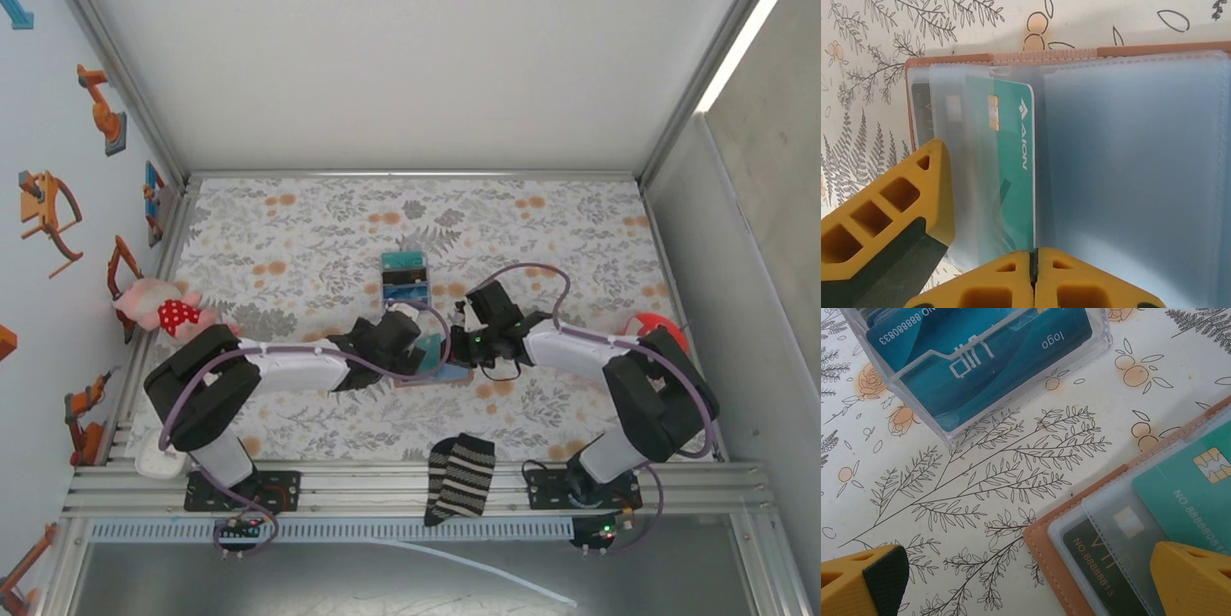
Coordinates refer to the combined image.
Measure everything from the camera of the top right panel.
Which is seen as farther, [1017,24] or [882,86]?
[882,86]

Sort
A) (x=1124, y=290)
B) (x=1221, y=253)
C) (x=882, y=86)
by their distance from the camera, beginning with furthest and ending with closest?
(x=882, y=86)
(x=1221, y=253)
(x=1124, y=290)

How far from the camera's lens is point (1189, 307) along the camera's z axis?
0.10 meters

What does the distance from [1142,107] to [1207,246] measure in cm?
4.3

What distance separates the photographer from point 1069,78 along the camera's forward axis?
106mm

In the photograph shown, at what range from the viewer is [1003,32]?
0.12 metres

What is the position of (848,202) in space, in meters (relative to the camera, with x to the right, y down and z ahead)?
(-0.055, 0.015, 0.101)

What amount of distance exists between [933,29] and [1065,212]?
102mm

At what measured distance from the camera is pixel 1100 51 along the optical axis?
0.337ft

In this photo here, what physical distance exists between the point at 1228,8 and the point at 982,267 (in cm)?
9.0

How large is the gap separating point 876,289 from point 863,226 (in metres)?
0.02

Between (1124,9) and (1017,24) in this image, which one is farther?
(1017,24)

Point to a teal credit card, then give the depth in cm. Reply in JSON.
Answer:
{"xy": [1011, 166], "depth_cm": 11.1}

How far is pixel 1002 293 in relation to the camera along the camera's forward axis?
0.235 ft

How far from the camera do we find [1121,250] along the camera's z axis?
0.354 feet

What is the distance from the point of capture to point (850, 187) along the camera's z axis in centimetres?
23.6

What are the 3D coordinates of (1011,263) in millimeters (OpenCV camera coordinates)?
(-4, 28, 83)

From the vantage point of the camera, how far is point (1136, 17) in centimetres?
9.4
